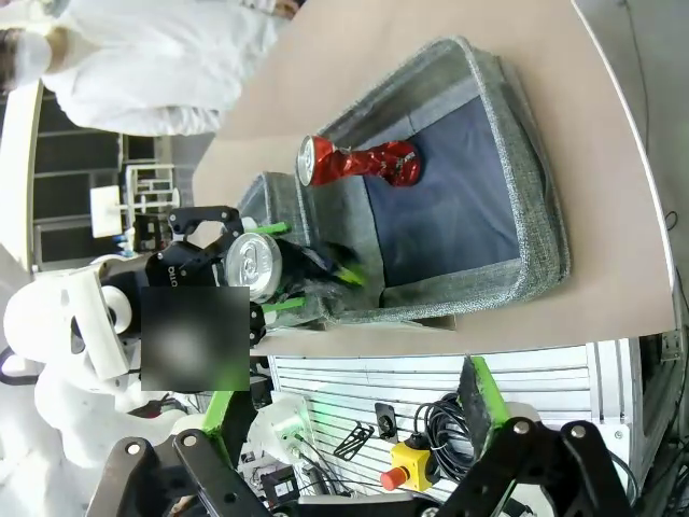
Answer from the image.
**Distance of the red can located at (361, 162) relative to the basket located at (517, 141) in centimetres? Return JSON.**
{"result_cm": 16.5}

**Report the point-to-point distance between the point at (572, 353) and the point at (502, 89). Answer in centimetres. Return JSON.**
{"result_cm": 32.8}

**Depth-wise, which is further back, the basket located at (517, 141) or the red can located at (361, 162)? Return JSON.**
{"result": "red can"}

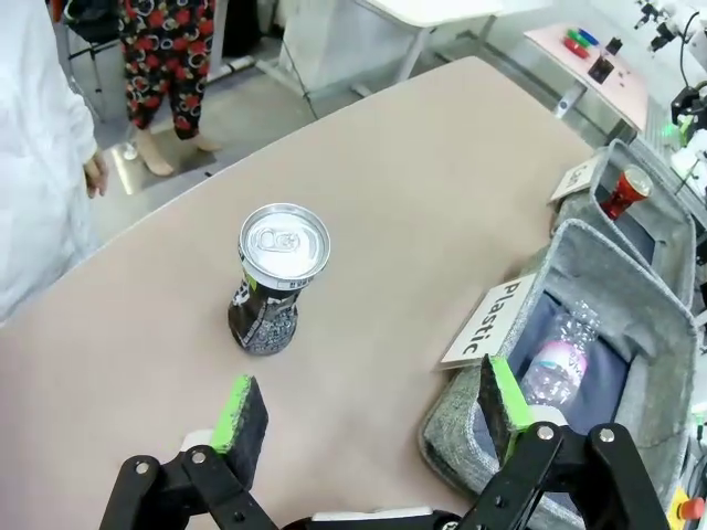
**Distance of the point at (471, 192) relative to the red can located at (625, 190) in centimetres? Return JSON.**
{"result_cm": 21.6}

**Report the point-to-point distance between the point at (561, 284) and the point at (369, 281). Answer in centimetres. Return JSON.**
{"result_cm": 23.5}

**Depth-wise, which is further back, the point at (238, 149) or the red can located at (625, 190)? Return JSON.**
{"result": "point at (238, 149)"}

